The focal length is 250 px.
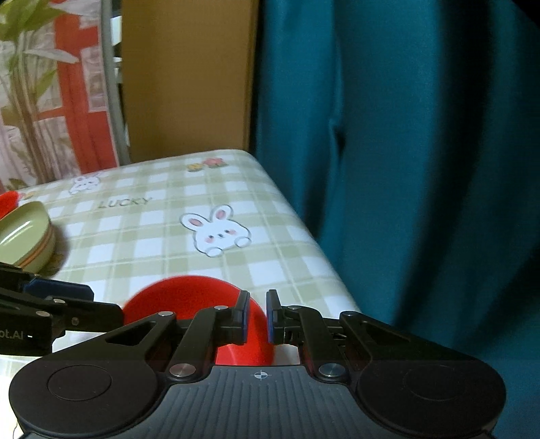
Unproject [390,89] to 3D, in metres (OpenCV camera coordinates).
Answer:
(0.097, -0.106, 0.169)

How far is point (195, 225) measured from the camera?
0.32 m

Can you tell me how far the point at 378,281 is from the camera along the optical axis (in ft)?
0.74

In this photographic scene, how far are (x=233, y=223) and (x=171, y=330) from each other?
0.26 metres

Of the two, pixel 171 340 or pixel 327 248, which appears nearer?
pixel 171 340

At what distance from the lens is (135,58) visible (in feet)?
1.25

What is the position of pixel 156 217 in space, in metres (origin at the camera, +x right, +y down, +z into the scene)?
(-0.157, -0.005, 0.329)

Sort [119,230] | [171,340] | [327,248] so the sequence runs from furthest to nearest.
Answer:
[327,248] > [119,230] > [171,340]

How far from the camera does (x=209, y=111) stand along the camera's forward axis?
49.9cm

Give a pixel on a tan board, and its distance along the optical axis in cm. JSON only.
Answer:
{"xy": [188, 77], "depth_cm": 44.3}

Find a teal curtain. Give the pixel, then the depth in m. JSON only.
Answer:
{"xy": [406, 169], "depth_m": 0.175}

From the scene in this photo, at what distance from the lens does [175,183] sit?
406 mm

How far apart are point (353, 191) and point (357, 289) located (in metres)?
0.10

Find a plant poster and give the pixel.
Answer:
[39,84]

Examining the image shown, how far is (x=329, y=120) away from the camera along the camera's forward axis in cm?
34.7

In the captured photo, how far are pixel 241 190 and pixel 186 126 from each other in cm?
23.4

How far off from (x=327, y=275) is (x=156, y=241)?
0.21m

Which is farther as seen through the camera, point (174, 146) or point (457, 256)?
point (174, 146)

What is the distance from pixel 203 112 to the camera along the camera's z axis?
0.50 m

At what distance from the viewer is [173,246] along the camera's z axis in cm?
28.7
